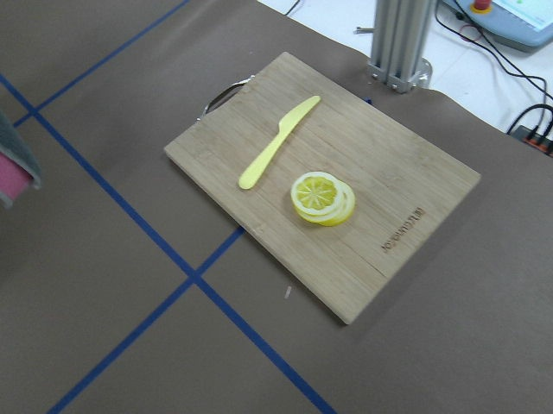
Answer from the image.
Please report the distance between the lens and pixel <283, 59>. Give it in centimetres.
Approximately 59.6 cm
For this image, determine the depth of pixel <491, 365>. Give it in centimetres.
Approximately 39.1 cm
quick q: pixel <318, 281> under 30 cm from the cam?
No
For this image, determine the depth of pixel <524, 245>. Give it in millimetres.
Approximately 442 mm
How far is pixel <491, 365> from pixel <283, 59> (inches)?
Approximately 18.6 in
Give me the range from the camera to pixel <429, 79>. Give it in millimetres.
Approximately 663 mm
